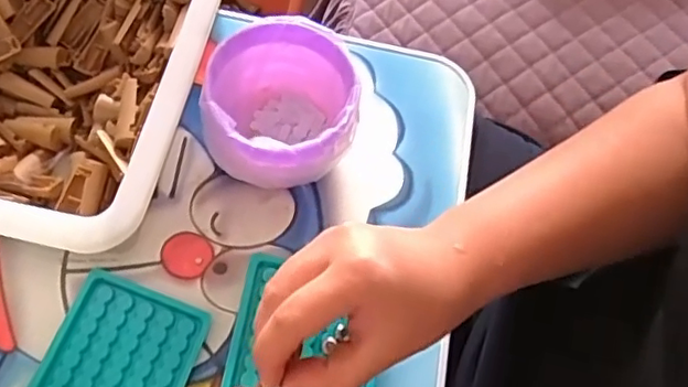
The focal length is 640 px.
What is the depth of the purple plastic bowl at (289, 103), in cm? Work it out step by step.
Edge pixels: (279, 16), (279, 188)
True size ≈ 13.2 cm
Apparent size = 188 - 16 = 172 px
Distance = focal length * true size / apparent size = 640 * 13.2 / 172 = 49.1 cm
